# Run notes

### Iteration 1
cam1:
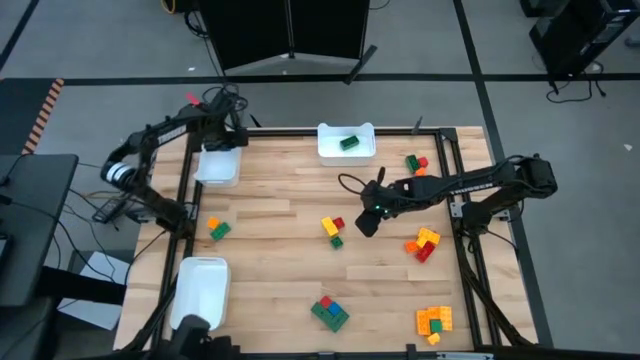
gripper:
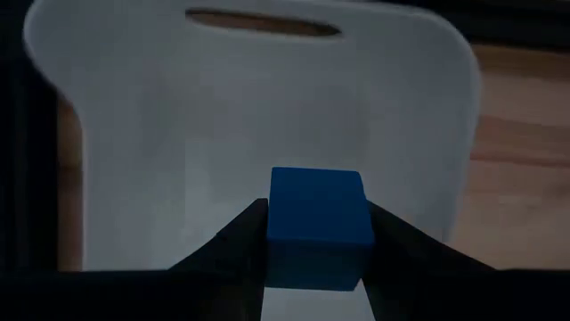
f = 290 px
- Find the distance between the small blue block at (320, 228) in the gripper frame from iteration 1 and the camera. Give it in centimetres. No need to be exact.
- 8 centimeters.
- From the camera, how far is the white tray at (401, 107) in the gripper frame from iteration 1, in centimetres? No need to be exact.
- Roughly 17 centimeters from the viewpoint.

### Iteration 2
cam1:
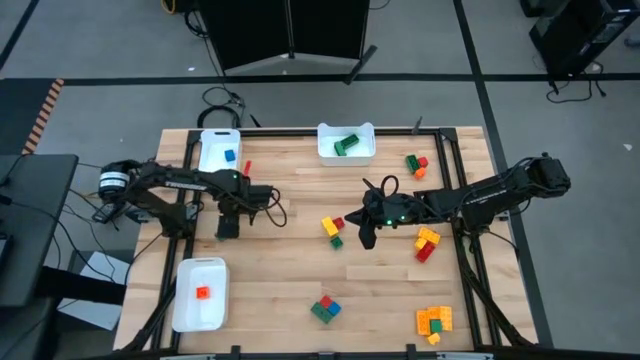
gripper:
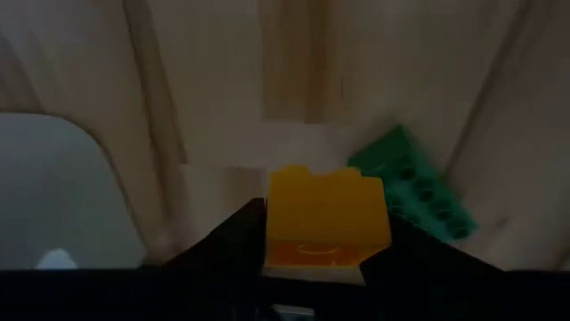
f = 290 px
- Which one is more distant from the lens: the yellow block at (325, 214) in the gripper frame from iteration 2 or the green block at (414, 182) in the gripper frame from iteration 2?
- The green block is further away.
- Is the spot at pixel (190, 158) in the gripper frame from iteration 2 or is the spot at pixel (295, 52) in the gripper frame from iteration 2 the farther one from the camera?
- The spot at pixel (190, 158) in the gripper frame from iteration 2 is the more distant one.
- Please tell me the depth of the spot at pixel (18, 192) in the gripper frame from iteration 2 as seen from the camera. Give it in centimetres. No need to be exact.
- Looks like 11 centimeters.
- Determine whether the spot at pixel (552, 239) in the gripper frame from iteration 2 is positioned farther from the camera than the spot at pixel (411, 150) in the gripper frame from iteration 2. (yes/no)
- Yes.
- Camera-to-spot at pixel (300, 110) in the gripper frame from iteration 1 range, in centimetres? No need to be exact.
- It's roughly 17 centimeters from the lens.
